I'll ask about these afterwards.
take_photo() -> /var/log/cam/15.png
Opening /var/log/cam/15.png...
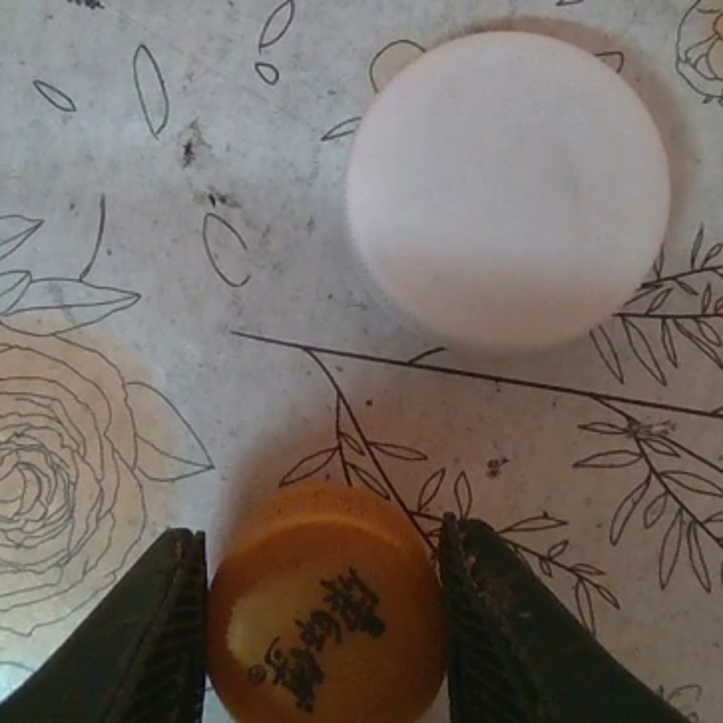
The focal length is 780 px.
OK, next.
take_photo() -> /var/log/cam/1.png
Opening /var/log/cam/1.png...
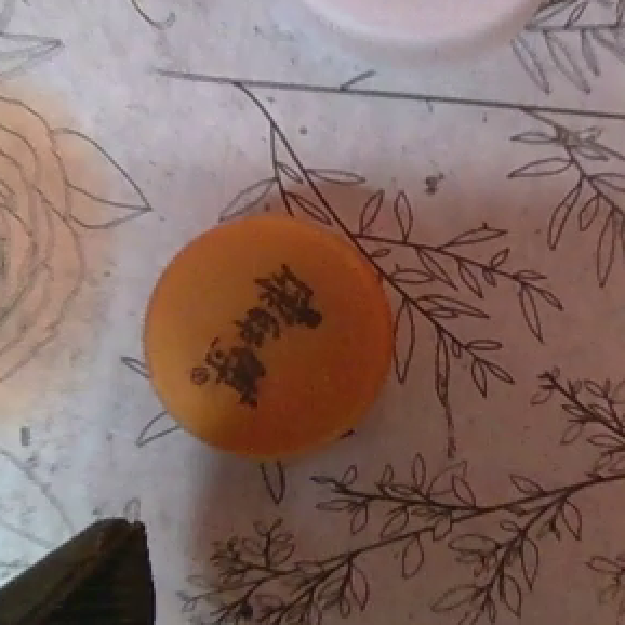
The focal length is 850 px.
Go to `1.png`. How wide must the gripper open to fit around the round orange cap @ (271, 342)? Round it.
0.03 m.
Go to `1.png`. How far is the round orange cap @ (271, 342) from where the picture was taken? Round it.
0.10 m.
